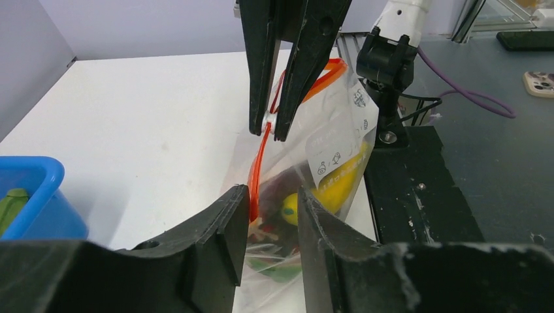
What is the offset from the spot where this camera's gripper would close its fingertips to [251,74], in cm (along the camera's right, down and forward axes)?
(-1.3, -6.9, 2.5)

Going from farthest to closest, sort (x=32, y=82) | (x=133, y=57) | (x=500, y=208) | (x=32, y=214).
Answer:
(x=133, y=57), (x=32, y=82), (x=500, y=208), (x=32, y=214)

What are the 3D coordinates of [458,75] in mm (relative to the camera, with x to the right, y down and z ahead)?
(382, -181, 605)

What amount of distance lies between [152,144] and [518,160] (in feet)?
2.066

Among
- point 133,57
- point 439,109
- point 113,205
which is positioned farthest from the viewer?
point 133,57

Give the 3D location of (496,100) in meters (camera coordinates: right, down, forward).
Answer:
(0.419, -0.115, 0.545)

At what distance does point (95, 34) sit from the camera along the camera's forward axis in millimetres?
758

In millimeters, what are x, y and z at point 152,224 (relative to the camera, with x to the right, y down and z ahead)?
(-191, 97, 420)

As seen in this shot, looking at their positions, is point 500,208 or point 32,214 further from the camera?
point 500,208

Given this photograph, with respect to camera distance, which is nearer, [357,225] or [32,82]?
[357,225]

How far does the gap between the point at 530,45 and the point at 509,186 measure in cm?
44.4

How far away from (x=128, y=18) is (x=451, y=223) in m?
0.841

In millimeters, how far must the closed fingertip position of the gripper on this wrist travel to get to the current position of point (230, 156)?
357

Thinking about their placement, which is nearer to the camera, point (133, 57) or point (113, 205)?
point (113, 205)

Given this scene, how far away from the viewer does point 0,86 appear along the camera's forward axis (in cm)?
61.0

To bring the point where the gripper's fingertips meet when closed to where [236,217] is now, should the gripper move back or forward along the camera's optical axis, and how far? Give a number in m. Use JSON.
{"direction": "back", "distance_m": 0.032}

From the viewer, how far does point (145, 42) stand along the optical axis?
76.9 cm

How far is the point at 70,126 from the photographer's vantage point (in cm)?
58.0

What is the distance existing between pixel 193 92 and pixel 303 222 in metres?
0.582

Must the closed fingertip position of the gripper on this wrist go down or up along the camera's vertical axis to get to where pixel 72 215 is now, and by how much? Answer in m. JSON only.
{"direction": "down", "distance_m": 0.059}

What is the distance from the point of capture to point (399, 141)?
1.597 feet

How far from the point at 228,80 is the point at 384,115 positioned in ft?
1.161

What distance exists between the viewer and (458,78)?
600mm

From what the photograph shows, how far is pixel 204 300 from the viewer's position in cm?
7.5

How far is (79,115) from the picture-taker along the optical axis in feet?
1.976

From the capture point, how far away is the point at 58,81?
69.7cm

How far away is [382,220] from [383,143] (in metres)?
0.146
